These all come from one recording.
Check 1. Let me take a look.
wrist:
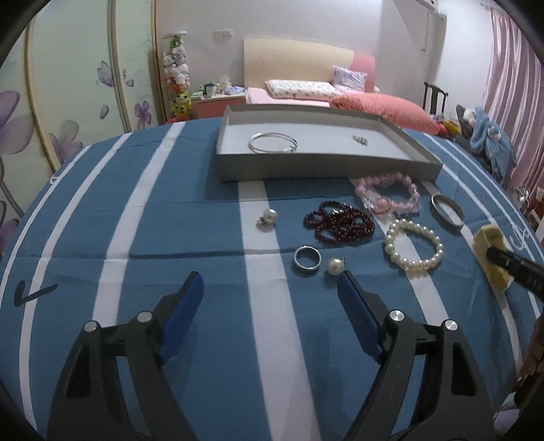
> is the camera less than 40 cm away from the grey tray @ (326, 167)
yes
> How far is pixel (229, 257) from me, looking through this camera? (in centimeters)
The camera sees pixel (229, 257) at a depth of 15.9 cm.
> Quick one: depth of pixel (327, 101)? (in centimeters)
Pixel (327, 101) lies at roughly 161.0 cm from the camera.
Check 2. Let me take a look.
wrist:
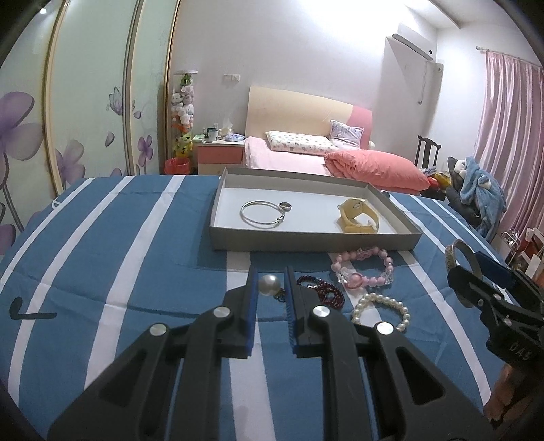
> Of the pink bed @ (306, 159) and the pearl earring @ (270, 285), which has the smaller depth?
Of the pink bed @ (306, 159) and the pearl earring @ (270, 285), the one in front from the camera's view is the pearl earring.
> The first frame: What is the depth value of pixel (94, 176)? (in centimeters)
Seen from the camera, pixel (94, 176) lies at a depth of 24.3 cm.
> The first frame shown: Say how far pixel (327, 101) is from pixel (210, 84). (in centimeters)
Pixel (210, 84) lies at a distance from pixel (327, 101) of about 114.4 cm.
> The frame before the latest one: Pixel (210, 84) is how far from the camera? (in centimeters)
The estimated depth of pixel (210, 84) from the camera is 169.6 cm.
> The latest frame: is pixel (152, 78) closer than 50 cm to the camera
no
